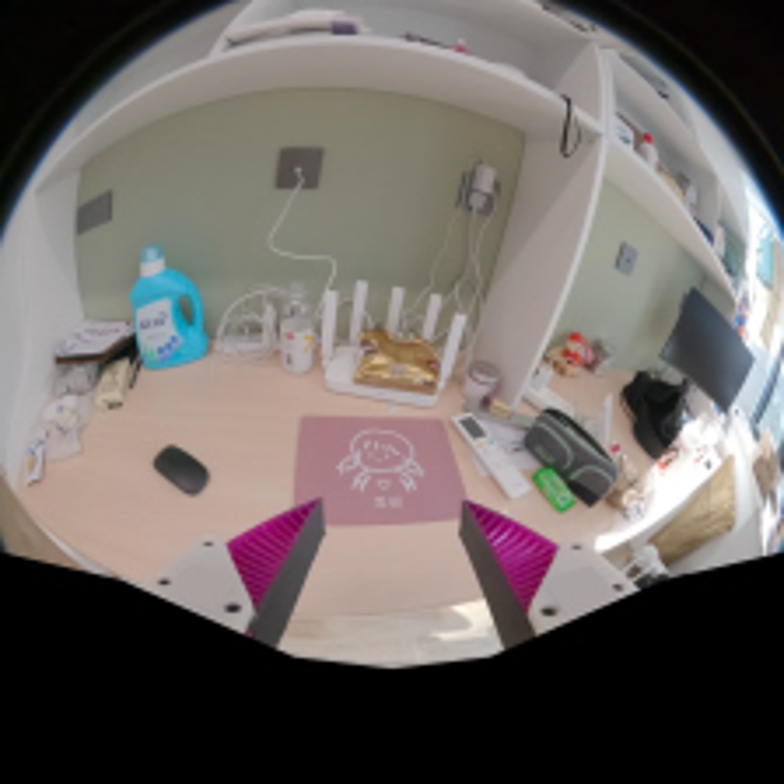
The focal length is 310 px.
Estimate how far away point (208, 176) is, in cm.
42.1
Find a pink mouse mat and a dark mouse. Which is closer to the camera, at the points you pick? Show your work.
Pink mouse mat: pixel (376, 463), depth ≈ 47.6 cm
Dark mouse: pixel (180, 467), depth ≈ 36.6 cm
Depths: 36.6 < 47.6
Closer: dark mouse
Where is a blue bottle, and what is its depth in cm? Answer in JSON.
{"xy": [162, 309], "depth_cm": 47.7}
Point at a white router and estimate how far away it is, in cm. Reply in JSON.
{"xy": [386, 393], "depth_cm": 58.0}
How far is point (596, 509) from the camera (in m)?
0.45
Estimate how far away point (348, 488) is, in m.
0.43
